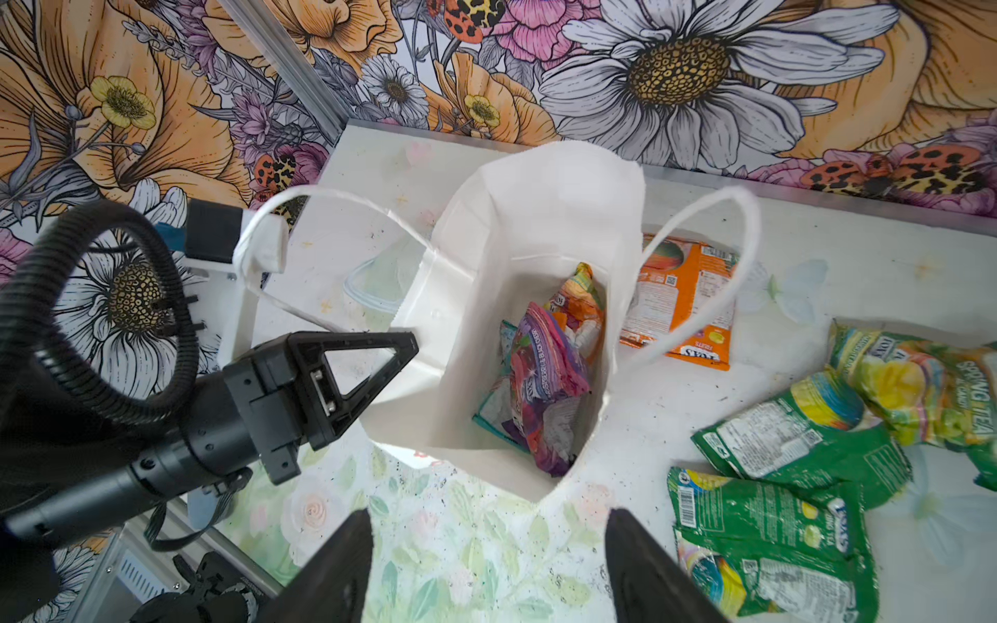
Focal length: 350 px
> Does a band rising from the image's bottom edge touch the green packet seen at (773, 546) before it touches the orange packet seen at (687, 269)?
yes
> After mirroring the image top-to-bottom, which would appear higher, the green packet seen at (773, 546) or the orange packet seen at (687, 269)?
the green packet
